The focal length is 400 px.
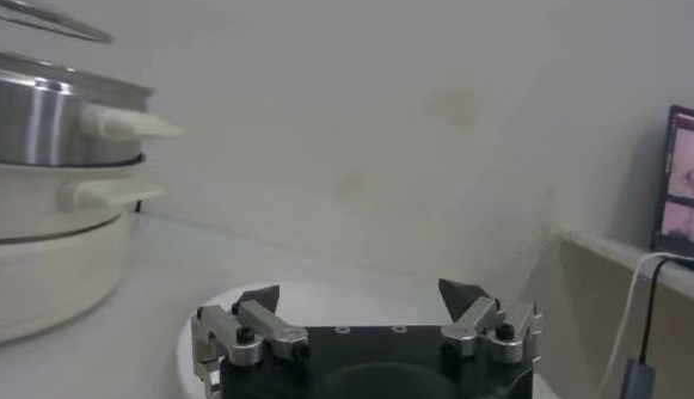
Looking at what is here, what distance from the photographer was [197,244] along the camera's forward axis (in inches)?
24.61

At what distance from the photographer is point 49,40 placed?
66.0 cm

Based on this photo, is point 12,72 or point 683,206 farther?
point 683,206

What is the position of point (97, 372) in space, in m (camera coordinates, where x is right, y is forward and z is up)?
(-0.197, 0.309, -0.136)

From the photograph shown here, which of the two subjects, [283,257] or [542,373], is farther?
[542,373]

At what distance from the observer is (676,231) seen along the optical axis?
2.190ft

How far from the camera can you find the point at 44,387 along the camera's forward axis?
282mm

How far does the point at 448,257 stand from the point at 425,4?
17.87 inches

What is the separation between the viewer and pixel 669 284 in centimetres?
48.6

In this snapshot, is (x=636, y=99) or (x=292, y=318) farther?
(x=636, y=99)

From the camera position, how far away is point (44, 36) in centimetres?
65.9

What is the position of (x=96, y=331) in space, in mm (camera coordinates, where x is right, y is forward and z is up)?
(-229, 357, -120)

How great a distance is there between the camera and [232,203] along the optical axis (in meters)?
0.707

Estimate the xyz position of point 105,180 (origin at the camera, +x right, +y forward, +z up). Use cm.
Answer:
(-20.4, 33.1, 1.6)

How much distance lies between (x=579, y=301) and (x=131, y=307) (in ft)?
2.576

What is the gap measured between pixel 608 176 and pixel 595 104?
138 millimetres

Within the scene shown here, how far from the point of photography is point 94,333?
1.158 ft

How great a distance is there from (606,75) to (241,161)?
0.675 meters

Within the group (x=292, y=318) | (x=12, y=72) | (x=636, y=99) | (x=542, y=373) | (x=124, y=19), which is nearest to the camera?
(x=12, y=72)

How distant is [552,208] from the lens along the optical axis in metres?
0.749

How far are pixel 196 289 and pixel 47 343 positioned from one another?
6.68 inches

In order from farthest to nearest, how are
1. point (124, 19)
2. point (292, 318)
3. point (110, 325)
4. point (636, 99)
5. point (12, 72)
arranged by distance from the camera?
point (636, 99) → point (124, 19) → point (292, 318) → point (110, 325) → point (12, 72)

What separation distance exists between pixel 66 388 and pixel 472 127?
2.177 ft
